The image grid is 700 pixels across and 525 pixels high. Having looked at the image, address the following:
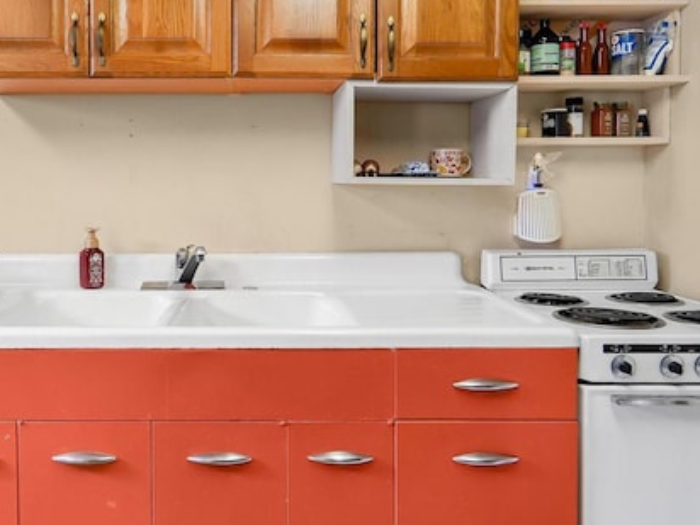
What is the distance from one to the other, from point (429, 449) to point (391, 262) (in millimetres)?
809

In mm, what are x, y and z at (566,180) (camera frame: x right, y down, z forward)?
(755, -288, 2328)

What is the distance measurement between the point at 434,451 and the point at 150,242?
3.93 ft

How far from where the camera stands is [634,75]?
2.13 meters

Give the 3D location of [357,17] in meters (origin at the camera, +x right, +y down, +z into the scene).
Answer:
(0.02, -0.71, 1.85)

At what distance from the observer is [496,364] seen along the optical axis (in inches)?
61.7

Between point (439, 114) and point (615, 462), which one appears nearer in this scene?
point (615, 462)

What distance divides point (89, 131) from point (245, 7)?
2.40 feet

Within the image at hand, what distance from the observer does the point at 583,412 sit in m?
1.58

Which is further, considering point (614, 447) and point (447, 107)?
point (447, 107)

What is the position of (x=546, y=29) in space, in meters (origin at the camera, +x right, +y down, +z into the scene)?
(0.63, -0.76, 2.13)

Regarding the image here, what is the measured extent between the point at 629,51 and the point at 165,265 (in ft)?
5.54

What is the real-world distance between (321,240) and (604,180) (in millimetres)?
1012

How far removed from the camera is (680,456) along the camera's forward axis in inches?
61.7

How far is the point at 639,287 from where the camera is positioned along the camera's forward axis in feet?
7.32

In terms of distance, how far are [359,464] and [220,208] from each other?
3.43ft

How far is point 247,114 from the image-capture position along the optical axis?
2173mm

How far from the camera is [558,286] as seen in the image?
221 cm

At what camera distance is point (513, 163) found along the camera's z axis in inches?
78.0

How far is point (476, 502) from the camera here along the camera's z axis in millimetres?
1570

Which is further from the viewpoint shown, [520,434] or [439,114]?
[439,114]
